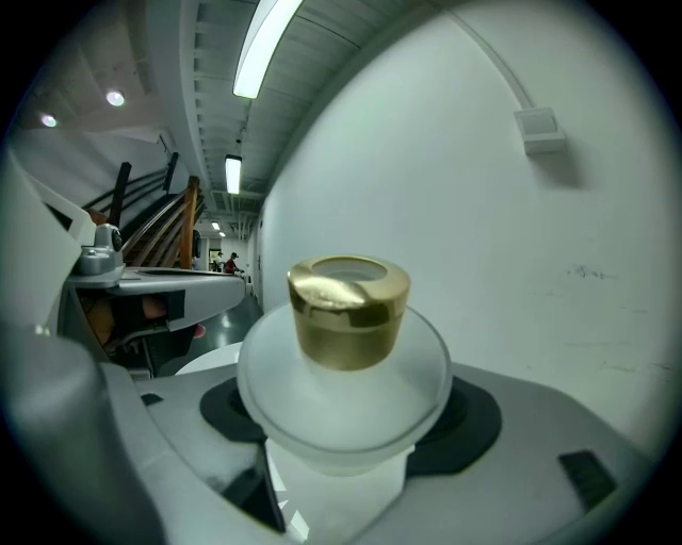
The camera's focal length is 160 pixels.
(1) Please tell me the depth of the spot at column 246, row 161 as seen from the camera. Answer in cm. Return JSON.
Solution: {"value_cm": 188.3}
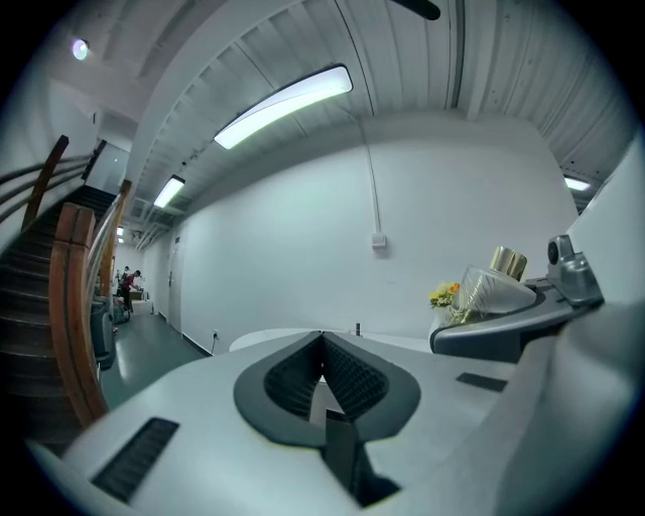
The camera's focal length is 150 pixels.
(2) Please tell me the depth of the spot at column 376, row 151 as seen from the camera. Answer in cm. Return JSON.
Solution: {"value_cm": 105.8}
